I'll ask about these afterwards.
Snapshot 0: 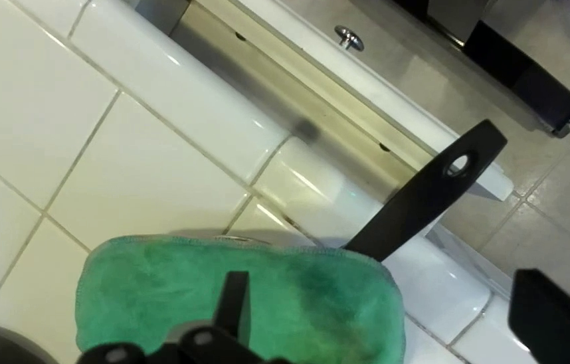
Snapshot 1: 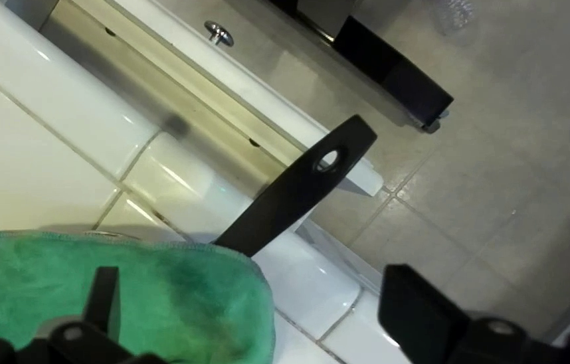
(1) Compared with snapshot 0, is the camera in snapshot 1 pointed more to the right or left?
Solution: right
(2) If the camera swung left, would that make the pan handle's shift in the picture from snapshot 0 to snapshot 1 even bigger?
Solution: no
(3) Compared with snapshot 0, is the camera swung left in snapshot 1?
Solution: no
